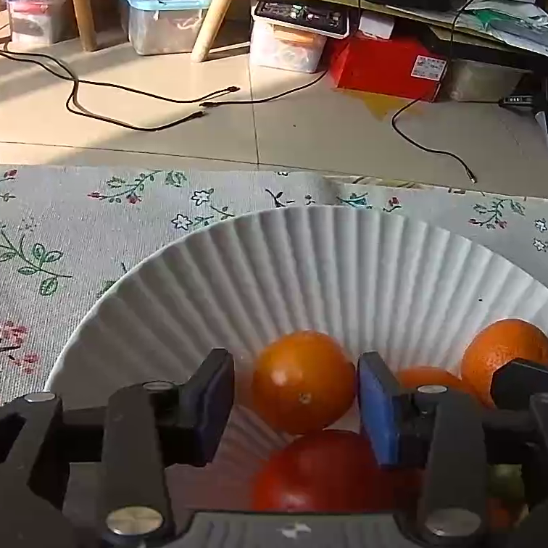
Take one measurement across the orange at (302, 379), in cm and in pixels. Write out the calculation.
Real size ≈ 3.0 cm
Edge pixels: (302, 330), (302, 434)
Apparent size = 434 - 330 = 104 px
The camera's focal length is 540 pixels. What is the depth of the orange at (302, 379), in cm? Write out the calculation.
Distance from the camera = focal length · real size / apparent size = 540 · 3.0 / 104 = 15.6 cm
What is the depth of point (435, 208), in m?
0.281
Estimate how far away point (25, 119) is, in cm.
77.3
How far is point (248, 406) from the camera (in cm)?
16.5
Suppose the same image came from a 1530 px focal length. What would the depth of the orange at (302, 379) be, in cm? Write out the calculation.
Distance from the camera = focal length · real size / apparent size = 1530 · 3.0 / 104 = 44.1 cm
